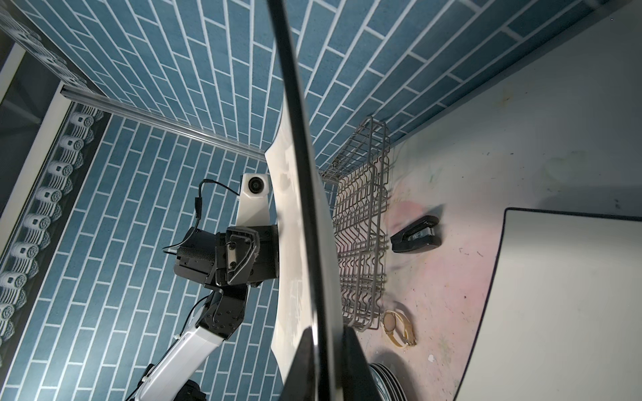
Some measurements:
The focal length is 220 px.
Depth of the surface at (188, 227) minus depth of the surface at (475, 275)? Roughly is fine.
It's 47 centimetres farther away.
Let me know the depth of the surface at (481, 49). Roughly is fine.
34 centimetres, roughly.
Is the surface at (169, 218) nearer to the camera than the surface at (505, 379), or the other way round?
I'd say the surface at (505, 379).
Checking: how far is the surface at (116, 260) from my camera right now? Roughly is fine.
Looks like 71 centimetres.
